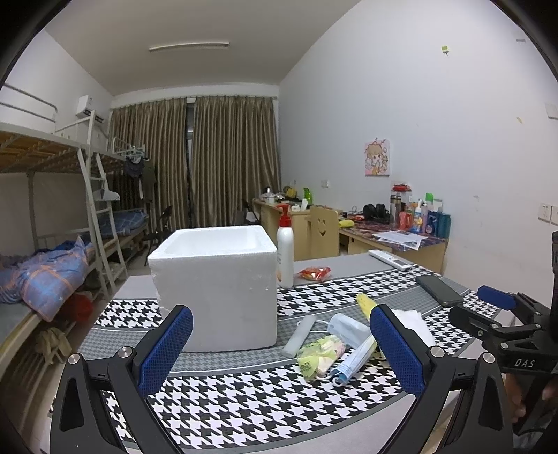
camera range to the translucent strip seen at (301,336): 32 cm.
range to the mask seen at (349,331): 30 cm.
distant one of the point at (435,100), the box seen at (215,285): The point at (435,100).
